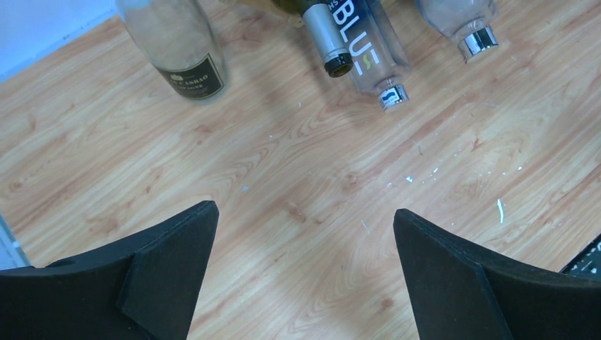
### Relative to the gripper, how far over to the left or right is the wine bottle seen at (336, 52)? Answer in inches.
1.0 inches right, more or less.

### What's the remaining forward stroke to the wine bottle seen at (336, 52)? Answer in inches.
That'd be 7.6 inches.

